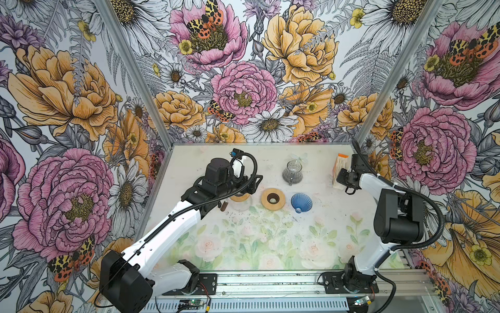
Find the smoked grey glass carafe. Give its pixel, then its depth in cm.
(292, 175), 99.2 cm
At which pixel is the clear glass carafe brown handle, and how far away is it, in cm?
(244, 205), 97.2 cm
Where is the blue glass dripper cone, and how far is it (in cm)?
(300, 202), 93.8 cm
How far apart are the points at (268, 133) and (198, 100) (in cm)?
44.5
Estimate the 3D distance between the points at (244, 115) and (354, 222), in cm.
78.3
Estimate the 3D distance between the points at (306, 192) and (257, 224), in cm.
31.4
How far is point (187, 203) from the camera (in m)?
0.524
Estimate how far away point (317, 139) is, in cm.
127.1
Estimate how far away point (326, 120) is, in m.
1.154
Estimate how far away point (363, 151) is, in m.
1.232
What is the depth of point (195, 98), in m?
1.038
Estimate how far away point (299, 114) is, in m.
1.125
